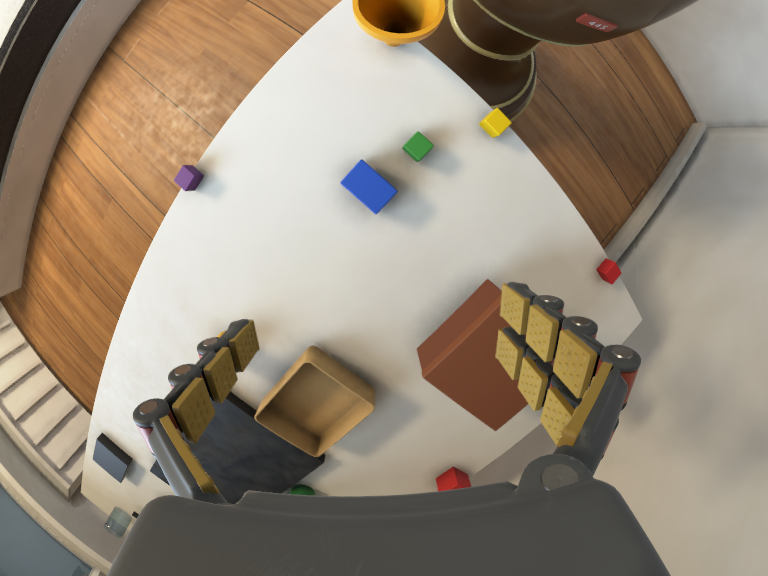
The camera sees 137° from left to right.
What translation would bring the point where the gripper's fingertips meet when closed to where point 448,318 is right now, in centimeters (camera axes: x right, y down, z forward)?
(9.1, 2.0, 26.3)

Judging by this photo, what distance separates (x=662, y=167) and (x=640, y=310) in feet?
2.661

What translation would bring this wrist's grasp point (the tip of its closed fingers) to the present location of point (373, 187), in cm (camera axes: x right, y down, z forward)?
(-0.9, -14.3, 20.6)

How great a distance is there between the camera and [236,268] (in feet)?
1.427

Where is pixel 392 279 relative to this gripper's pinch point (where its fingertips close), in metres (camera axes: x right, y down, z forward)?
(0.015, -0.033, 0.279)

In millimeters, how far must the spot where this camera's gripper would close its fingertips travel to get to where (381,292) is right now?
285

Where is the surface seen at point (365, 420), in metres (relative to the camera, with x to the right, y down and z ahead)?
(-0.032, 0.229, 0.523)

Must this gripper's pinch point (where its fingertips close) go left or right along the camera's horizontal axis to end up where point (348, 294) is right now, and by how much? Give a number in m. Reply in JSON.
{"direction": "left", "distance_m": 0.047}

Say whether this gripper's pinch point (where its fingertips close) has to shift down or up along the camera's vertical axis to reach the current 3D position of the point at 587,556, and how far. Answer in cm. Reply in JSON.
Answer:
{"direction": "down", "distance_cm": 1.7}

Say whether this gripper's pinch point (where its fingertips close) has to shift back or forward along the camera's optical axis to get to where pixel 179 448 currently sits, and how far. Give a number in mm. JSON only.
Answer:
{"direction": "back", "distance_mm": 96}

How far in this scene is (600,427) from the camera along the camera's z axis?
6.0 centimetres

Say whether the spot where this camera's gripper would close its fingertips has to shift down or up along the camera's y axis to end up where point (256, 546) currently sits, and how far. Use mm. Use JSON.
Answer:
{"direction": "down", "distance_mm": 17}

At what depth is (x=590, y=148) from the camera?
1.064 meters

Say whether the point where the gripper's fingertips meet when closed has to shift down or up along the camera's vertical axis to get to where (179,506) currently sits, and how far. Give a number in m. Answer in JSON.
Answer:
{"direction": "down", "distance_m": 0.017}

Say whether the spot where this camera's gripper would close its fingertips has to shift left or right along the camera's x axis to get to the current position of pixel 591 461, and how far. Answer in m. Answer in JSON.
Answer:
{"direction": "right", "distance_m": 0.049}

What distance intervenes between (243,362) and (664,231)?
1545mm

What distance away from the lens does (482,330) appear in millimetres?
357

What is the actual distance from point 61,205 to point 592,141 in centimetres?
258.1

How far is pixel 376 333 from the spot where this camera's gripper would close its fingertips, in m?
0.307

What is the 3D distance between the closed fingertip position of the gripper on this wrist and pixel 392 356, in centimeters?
32.8
